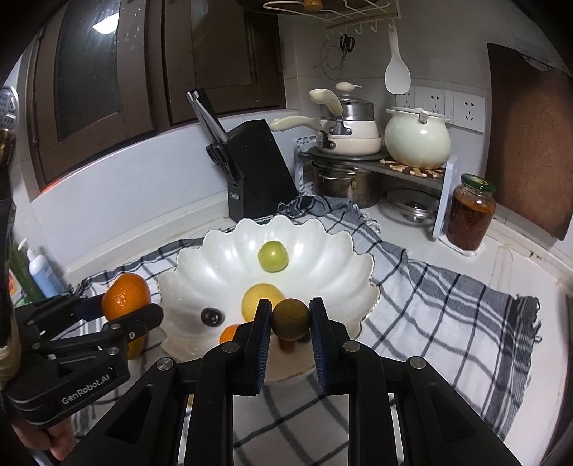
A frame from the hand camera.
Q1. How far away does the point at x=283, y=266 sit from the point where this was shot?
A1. Depth: 13.6 in.

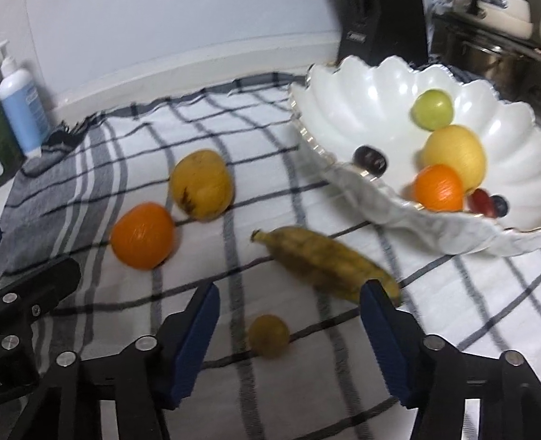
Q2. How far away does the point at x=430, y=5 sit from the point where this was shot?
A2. Depth: 15.7 in.

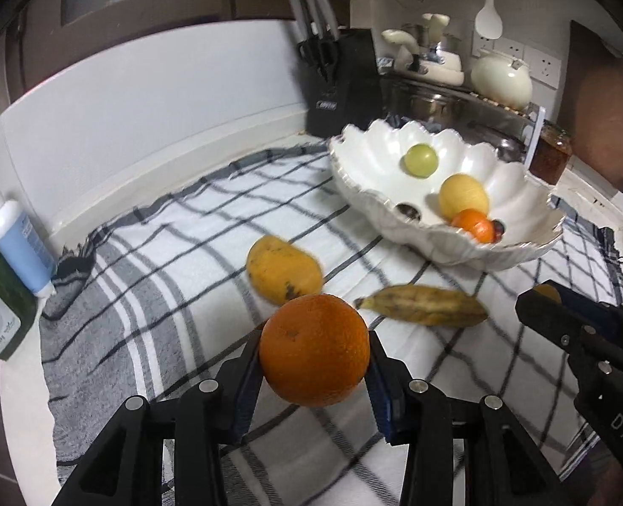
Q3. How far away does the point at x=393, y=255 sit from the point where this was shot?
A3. Depth: 9.4 in.

